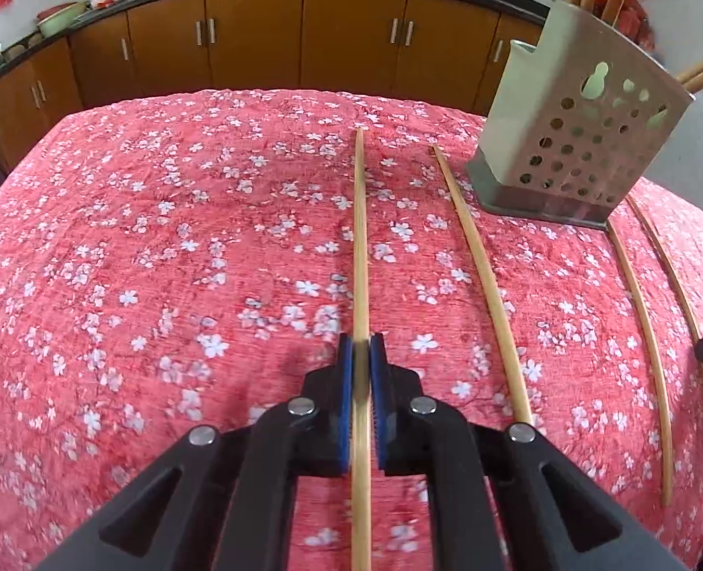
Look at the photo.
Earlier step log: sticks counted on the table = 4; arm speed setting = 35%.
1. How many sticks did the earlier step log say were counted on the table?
The log said 4 sticks were counted.
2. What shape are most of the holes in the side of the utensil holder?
Small and round
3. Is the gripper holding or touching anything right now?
Yes, its jaws are closed around a thin, light wooden stick.
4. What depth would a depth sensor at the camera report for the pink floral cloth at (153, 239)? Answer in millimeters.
Close to 153 millimeters.
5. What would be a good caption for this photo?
A gripper works above a flowery tabletop with thin wooden sticks and a utensil holder in a kitchen.
